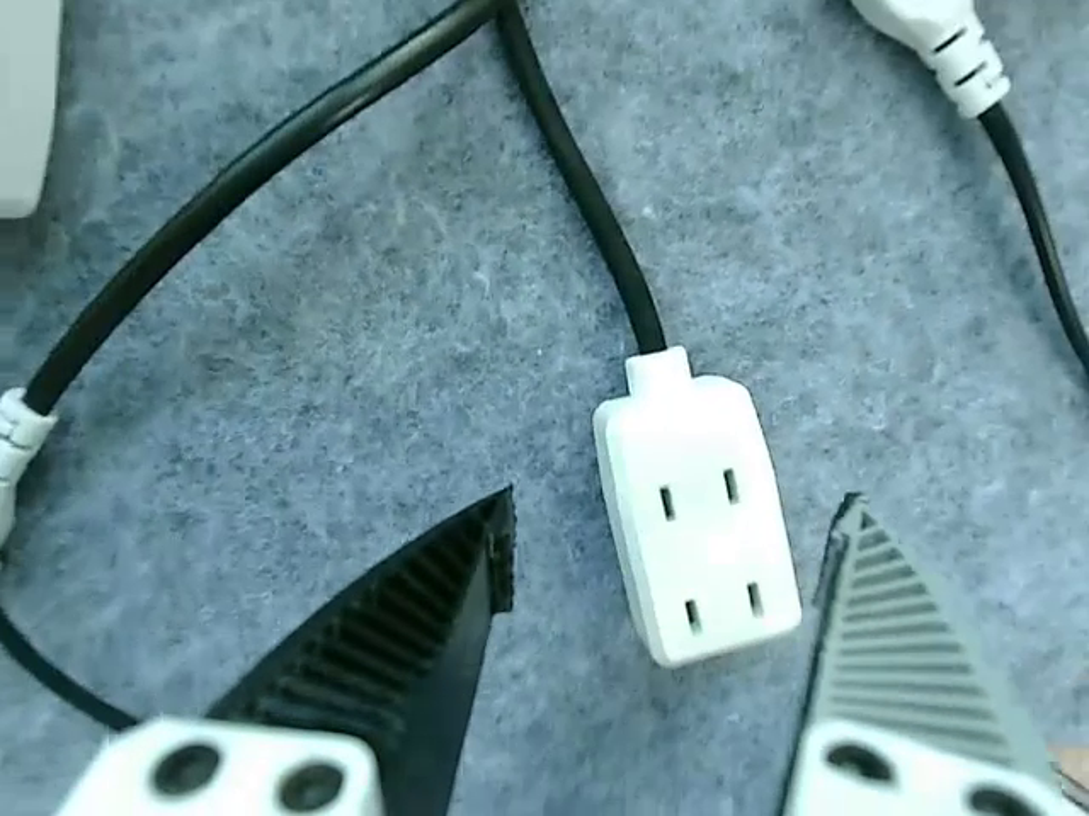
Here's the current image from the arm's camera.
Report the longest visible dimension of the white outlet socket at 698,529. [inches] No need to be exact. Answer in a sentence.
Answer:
The longest side of the white outlet socket at 698,529 is approximately 2 inches.
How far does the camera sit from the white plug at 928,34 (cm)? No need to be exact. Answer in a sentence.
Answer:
In this image, the depth of the white plug at 928,34 is roughly 14 centimetres.
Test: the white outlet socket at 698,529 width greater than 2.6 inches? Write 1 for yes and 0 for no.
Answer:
0
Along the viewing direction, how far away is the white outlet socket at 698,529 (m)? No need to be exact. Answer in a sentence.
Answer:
From where the picture was taken, the white outlet socket at 698,529 is about 0.14 metres away.
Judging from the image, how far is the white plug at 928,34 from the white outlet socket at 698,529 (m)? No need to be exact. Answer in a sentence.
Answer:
The direct distance between the white plug at 928,34 and the white outlet socket at 698,529 works out to 0.10 metres.
